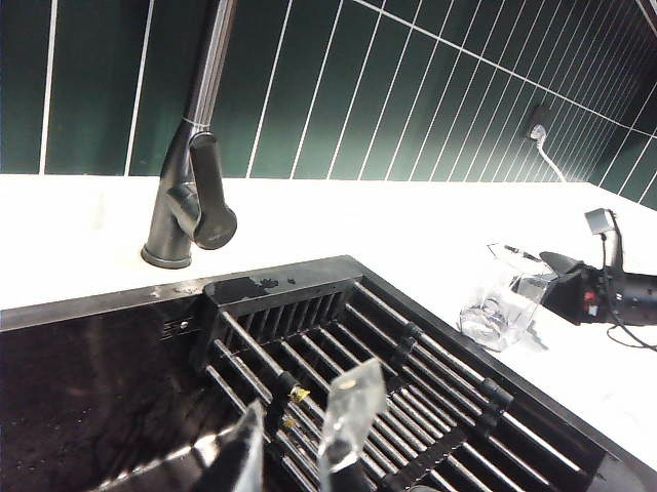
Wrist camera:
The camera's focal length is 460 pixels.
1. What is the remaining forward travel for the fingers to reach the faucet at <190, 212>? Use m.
0.296 m
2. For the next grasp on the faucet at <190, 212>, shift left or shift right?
Left
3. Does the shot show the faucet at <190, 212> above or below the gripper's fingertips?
Above
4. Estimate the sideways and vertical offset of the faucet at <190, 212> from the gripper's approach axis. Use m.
0.119 m left, 0.087 m down
